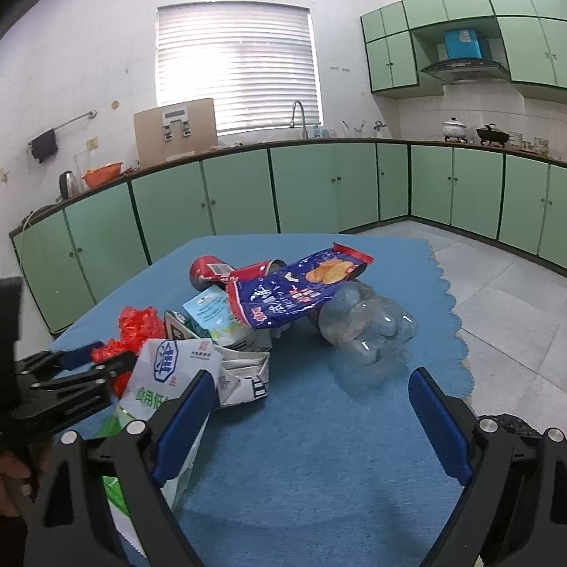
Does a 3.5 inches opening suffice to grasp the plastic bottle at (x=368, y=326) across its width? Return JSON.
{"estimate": true}

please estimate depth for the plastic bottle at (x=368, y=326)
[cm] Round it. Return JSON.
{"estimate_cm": 19}

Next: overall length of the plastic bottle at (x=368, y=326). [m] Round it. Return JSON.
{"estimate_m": 0.08}

